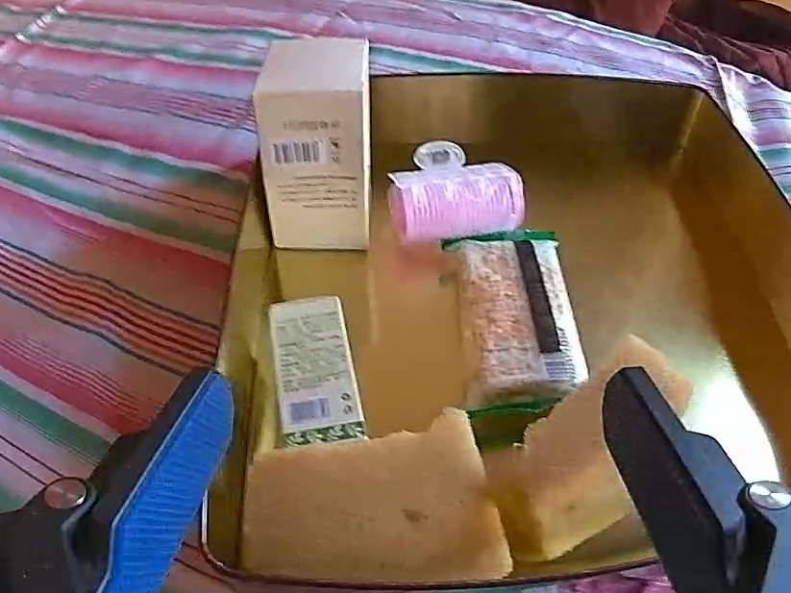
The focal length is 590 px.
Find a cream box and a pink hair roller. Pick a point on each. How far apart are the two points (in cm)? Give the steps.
Cream box: pixel (316, 141), depth ≈ 26.6 cm
Pink hair roller: pixel (456, 199), depth ≈ 29.8 cm
Difference across the image ≈ 7.0 cm
Depth difference = 29.8 - 26.6 = 3.2 cm
Total distance = √(difference across the image² + depth difference²) = √(7.0² + 3.2²) = 7.7 cm
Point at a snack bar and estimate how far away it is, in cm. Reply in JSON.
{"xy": [518, 319], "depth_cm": 25.2}
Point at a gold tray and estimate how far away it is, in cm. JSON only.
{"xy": [768, 204], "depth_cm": 28.8}
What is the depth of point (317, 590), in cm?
14.9
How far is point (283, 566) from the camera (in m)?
0.148
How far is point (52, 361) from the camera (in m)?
0.247
